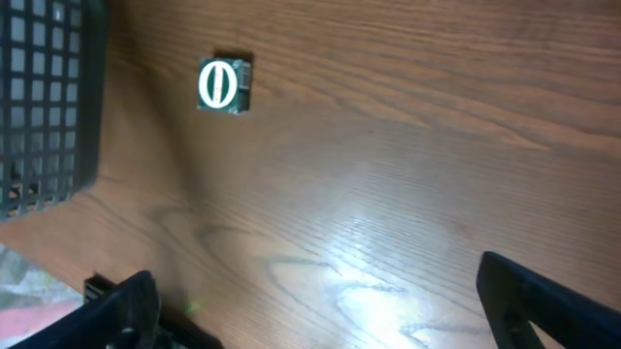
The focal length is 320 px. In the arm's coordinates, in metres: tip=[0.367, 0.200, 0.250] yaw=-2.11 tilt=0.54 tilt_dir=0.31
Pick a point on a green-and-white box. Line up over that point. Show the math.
Green-and-white box: pixel (225, 76)
Going straight down, the gripper lands at: (409, 188)
Error right in the image ≈ -0.214 m
Error up in the image ≈ 0.127 m
Image right, in the arm's axes = (cos(yaw), sin(yaw)) = (cos(-2.11), sin(-2.11)) = (-0.513, -0.858)
Image up, in the arm's axes = (-sin(yaw), cos(yaw)) = (0.858, -0.513)
Move = error right * image right + error up * image up = -0.214 * (-0.513, -0.858) + 0.127 * (0.858, -0.513) = (0.219, 0.118) m
Target = tip + move = (0.367, 0.200) + (0.219, 0.118) = (0.586, 0.318) m
Distance to move = sqrt(0.219^2 + 0.118^2) = 0.249 m
Lined up already (within 0.02 m)? 0.249 >= 0.02, so no
